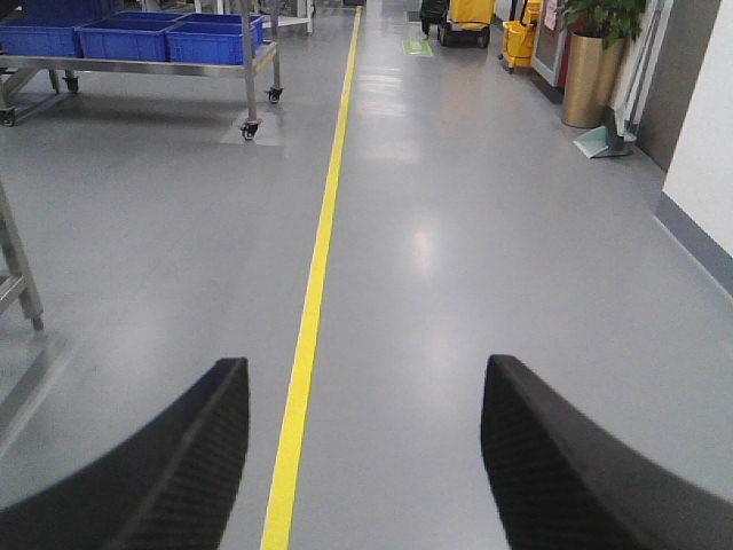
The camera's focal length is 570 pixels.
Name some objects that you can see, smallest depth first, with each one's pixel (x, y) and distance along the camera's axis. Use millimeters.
- blue plastic bin: [109, 38], 3085 mm
- blue plastic bin: [190, 42], 3087 mm
- blue plastic bin: [44, 37], 3093 mm
- dust mop: [615, 138], 3158 mm
- potted green plant: [600, 28], 3367 mm

